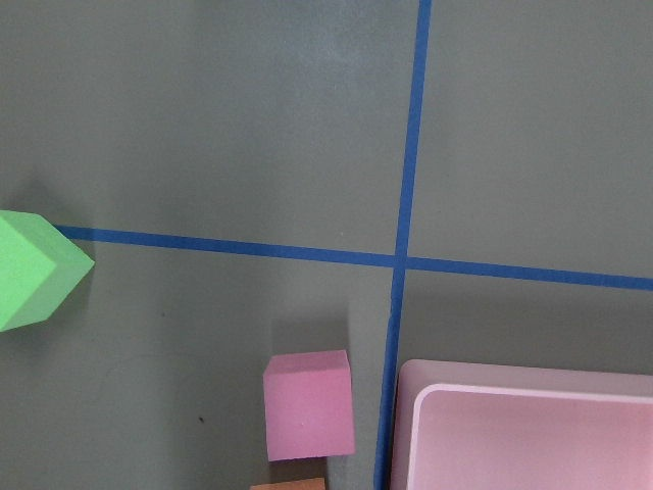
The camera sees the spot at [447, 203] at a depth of 38.6 cm.
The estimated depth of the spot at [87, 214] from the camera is 37.8 cm.
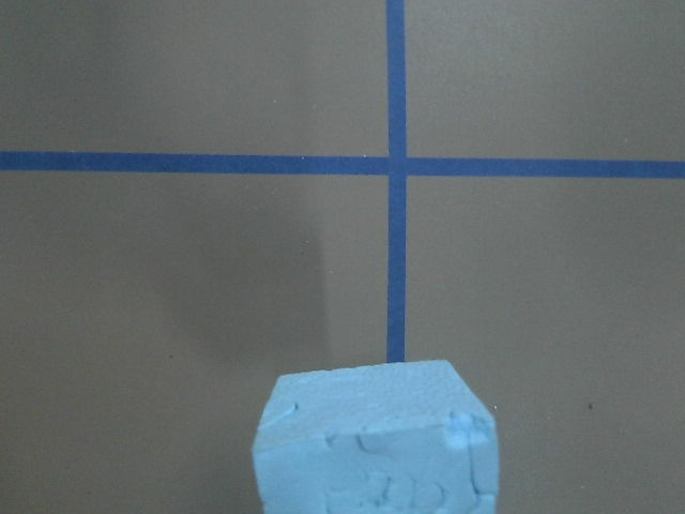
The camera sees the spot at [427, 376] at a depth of 16.2 cm.
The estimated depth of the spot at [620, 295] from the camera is 27.6 cm.
